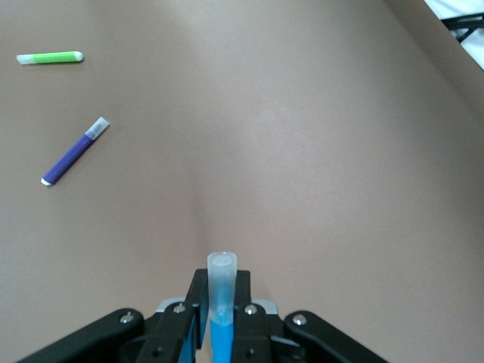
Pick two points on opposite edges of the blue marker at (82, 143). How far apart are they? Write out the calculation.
Actual size: about 13.1 cm
Opposite edges: (44, 184), (105, 120)
Size in the image = sqrt((105 - 44)^2 + (184 - 120)^2) = 88 px
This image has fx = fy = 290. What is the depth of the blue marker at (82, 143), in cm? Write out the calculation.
Distance = focal length * actual size / size in the image = 290 * 13.1 / 88 = 43.2 cm
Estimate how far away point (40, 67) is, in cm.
51.8
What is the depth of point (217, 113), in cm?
41.0
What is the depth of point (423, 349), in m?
0.28
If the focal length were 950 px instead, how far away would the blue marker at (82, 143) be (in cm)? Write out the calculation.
Distance = focal length * actual size / size in the image = 950 * 13.1 / 88 = 141.4 cm
